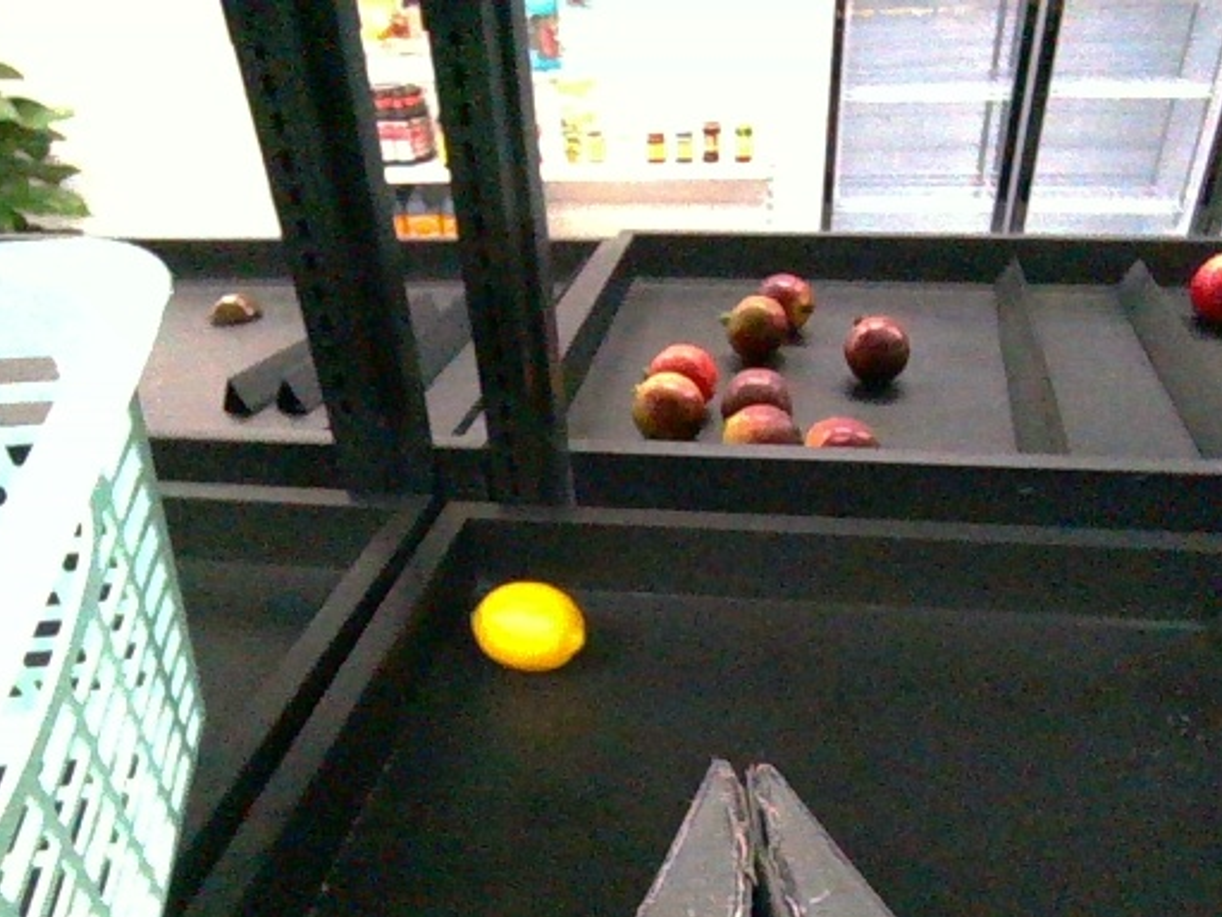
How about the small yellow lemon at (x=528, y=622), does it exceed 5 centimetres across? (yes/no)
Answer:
yes
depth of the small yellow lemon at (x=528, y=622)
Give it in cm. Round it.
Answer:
76 centimetres
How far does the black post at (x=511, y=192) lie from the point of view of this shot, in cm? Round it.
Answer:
74 centimetres
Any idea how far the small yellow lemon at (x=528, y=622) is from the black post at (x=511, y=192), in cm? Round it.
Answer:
34 centimetres
